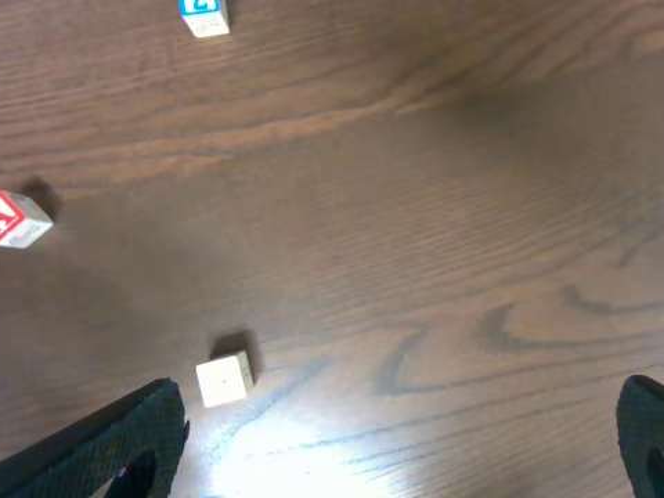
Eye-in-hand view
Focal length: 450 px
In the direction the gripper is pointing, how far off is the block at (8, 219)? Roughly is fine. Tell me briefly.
23 cm.

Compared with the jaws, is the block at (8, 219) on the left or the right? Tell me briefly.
Left, no doubt.

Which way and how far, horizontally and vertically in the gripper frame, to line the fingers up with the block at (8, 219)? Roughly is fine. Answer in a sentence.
You'd move 28 cm left and 4 cm down.

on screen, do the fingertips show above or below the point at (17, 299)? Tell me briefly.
In the image, the fingertips are below the point at (17, 299).

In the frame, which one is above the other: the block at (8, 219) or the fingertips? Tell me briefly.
The block at (8, 219) appears above the fingertips in the frame.

